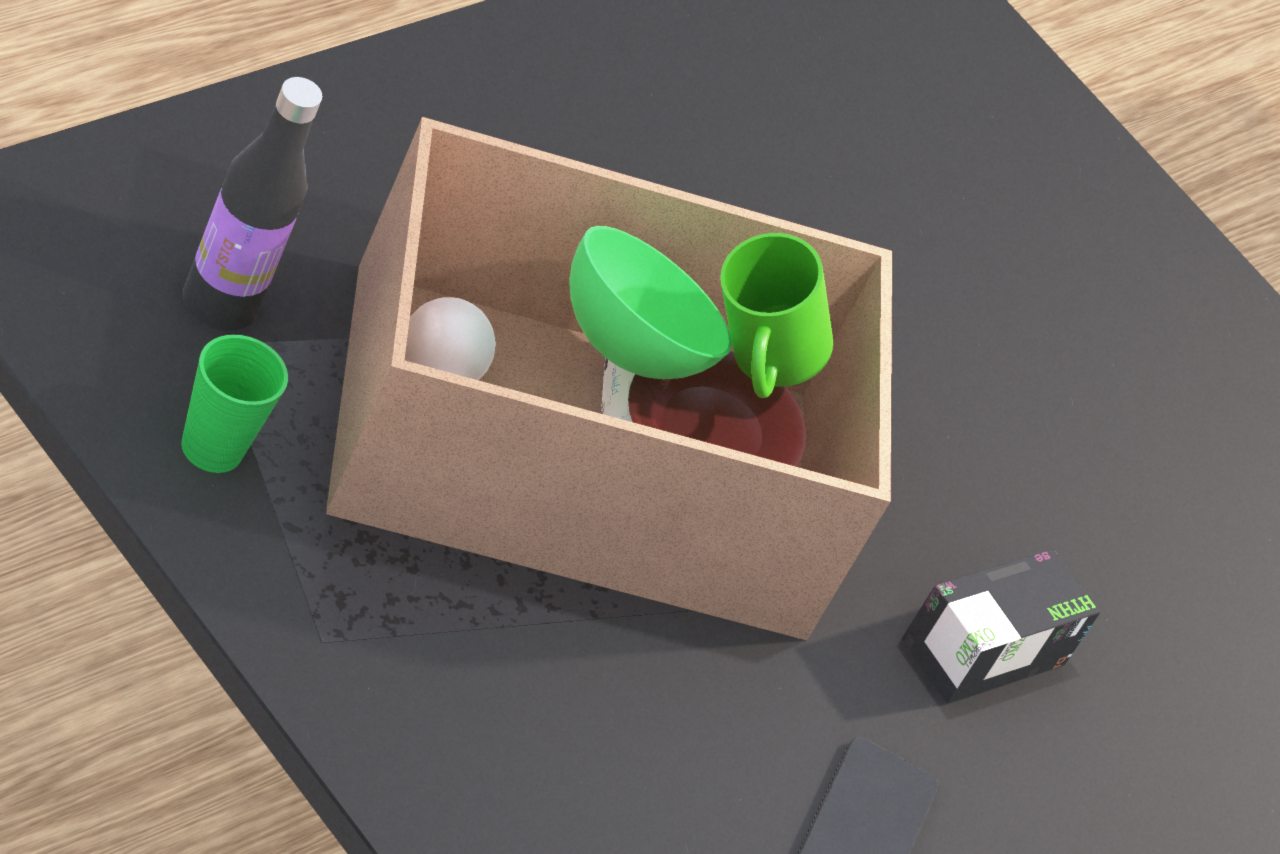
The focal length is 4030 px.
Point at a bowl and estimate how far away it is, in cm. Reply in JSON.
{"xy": [643, 308], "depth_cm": 308.5}
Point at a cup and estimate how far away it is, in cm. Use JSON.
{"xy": [231, 400], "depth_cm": 289.2}
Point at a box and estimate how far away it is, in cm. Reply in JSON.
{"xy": [1000, 625], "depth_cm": 303.5}
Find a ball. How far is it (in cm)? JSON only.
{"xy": [451, 337], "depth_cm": 303.9}
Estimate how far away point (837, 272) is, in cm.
311.9
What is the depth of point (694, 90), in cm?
342.0
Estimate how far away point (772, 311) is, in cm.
306.9
